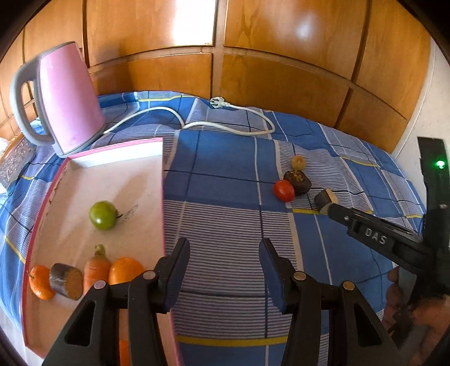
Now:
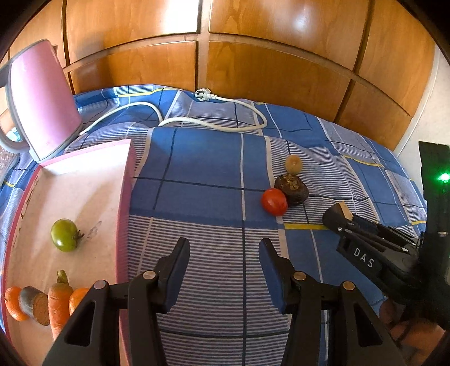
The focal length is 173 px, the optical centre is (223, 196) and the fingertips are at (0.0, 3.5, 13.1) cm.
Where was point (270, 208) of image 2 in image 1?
[281, 196]
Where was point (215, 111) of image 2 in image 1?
[229, 117]
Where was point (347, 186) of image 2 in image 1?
[344, 181]
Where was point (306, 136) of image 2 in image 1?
[309, 140]
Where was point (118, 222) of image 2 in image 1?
[155, 205]
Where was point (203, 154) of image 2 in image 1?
[223, 152]
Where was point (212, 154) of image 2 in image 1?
[231, 153]
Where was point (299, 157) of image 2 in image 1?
[303, 157]
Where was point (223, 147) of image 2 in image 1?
[239, 147]
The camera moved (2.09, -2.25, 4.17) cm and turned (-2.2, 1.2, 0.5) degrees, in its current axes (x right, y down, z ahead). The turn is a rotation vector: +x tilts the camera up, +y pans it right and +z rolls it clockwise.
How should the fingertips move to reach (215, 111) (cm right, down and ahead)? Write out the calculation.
In image 1: (229, 117)
Lens distortion: too large to triangulate
Estimated depth ≈ 29.8 cm
Right of the camera ≈ -1.6 cm
Down from the camera ≈ -16.1 cm
Offset = (right, down, depth) - fingertips = (-1.6, -16.1, 29.8) - (0.0, 3.5, 13.1) = (-1.6, -19.6, 16.7) cm
If I closed now, would that point be between the fingertips? no
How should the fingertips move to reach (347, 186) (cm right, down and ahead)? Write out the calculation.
In image 1: (344, 181)
Lens distortion: too large to triangulate
Estimated depth ≈ 21.8 cm
Right of the camera ≈ 19.2 cm
Down from the camera ≈ -1.5 cm
Offset = (right, down, depth) - fingertips = (19.2, -1.5, 21.8) - (0.0, 3.5, 13.1) = (19.2, -5.0, 8.7) cm
If I closed now, would that point be between the fingertips? no
